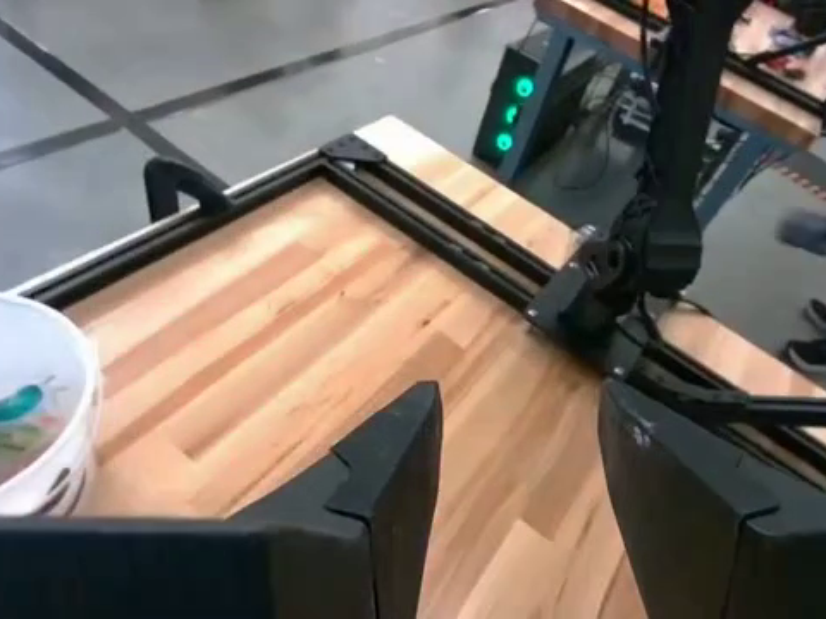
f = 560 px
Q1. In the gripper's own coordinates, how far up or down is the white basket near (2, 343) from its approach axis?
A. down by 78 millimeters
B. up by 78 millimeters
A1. A

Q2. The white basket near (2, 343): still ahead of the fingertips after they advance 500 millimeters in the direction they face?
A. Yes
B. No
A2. B

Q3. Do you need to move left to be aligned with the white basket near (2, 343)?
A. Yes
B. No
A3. A

